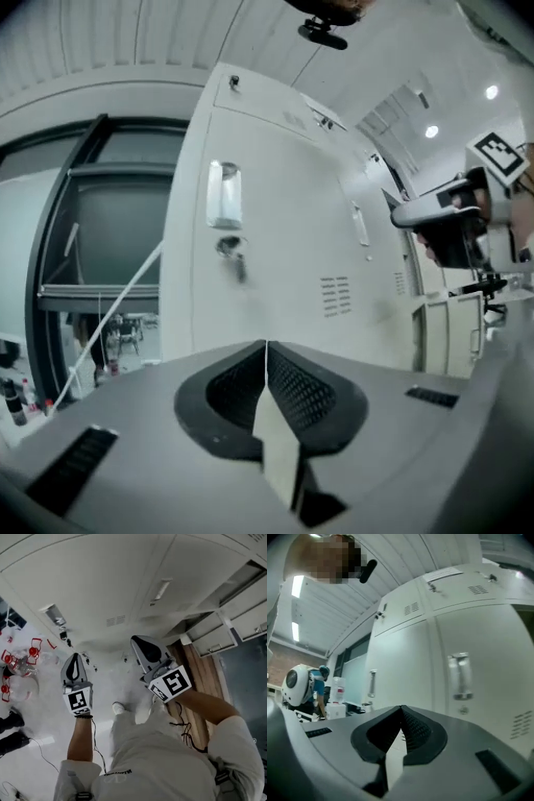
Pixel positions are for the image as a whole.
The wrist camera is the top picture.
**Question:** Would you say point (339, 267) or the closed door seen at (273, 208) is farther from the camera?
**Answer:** Farther: point (339, 267)

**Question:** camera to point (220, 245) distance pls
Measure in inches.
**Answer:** That's 7 in.

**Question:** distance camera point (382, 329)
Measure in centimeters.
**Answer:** Its depth is about 28 cm.

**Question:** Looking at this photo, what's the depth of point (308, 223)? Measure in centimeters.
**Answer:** 24 cm from the camera.

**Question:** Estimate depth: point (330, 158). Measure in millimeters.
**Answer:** Roughly 341 mm from the viewpoint.

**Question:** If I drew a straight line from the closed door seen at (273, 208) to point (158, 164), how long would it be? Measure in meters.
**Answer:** It comes to 1.09 m.

